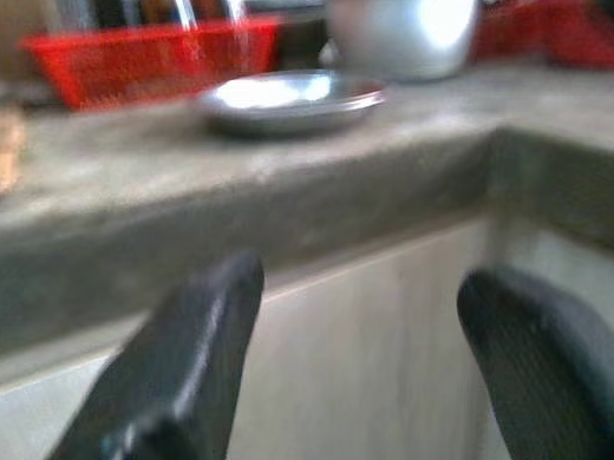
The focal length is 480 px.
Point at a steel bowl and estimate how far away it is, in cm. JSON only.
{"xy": [280, 96], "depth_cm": 52.6}
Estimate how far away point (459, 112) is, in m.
0.476
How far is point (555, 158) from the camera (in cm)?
38.3
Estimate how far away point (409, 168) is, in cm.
39.2
